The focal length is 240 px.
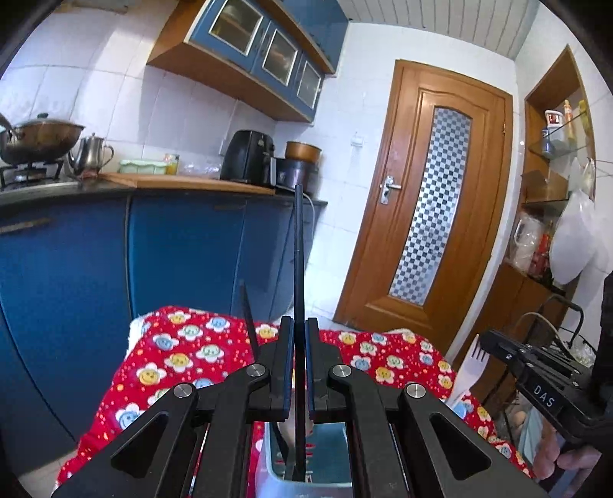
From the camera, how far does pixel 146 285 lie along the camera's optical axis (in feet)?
1.823

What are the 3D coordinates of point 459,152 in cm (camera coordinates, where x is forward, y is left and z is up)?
(110.1, -97.7, 67.9)

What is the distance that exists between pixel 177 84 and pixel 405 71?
1.404 metres

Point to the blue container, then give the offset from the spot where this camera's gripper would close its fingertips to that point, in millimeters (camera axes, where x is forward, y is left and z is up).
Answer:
(326,448), offset (27, -22, -126)

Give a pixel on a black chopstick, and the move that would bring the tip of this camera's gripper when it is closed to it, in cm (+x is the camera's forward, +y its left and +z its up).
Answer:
(299, 268), offset (1.4, 0.1, 3.1)

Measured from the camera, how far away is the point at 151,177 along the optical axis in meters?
0.575

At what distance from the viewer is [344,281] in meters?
1.567

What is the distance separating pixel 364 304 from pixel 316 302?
35.6 centimetres

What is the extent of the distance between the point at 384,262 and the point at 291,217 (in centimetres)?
65.5

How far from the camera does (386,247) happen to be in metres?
1.411

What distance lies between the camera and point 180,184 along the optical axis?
53.3 centimetres

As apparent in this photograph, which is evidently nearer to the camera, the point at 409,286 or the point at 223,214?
the point at 223,214

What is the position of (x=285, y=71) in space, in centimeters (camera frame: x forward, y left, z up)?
(97.6, 8.5, 103.4)

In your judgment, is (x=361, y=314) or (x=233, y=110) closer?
(x=233, y=110)

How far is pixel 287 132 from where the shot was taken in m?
1.549

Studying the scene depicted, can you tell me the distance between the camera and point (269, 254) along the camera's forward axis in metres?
1.142

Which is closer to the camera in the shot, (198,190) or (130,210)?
(130,210)

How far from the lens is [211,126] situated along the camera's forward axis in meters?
1.088

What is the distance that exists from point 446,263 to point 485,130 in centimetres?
92.8
